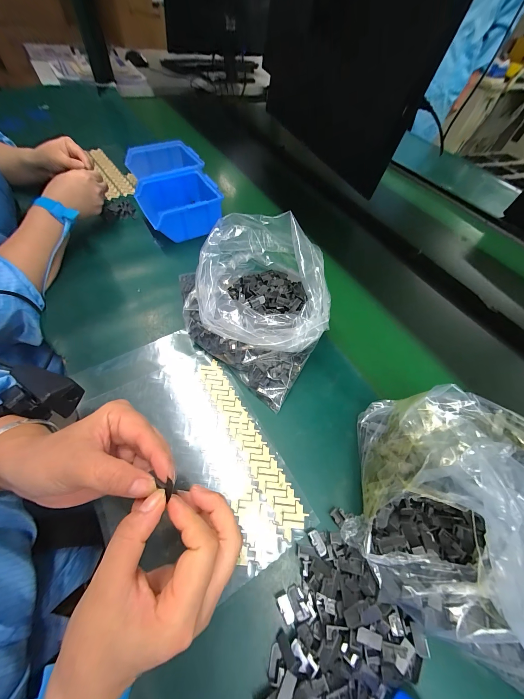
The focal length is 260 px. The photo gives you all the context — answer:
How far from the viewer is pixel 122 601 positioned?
0.139 m

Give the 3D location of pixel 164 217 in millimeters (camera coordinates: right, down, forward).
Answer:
(-169, -228, 447)

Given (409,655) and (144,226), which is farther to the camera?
(144,226)

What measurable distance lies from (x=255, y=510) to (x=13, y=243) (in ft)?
1.750

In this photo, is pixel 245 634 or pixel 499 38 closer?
pixel 245 634

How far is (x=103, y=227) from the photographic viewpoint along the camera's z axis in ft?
1.612

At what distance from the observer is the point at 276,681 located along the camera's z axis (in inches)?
8.03

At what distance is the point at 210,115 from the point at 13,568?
1365 mm

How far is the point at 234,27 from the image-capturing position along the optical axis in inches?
41.50

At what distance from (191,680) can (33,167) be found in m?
0.753

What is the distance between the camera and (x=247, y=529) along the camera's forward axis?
0.261 meters

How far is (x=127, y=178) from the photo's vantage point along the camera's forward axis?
0.598 metres

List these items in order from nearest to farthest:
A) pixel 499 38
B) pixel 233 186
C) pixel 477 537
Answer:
pixel 477 537 < pixel 233 186 < pixel 499 38

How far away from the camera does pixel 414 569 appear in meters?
0.212

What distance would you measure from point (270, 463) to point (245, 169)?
0.748m

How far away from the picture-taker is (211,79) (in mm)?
1060

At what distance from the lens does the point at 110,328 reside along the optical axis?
0.378m

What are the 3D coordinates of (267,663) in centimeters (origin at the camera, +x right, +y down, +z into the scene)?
(0.5, 26.0, 21.4)

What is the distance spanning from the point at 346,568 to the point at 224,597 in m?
0.114

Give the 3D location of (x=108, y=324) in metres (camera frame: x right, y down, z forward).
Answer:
(-0.226, -0.037, 0.381)

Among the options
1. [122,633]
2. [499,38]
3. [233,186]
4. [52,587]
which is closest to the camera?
[122,633]

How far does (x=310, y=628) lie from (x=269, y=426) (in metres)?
0.176

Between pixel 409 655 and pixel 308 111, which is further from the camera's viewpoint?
pixel 308 111
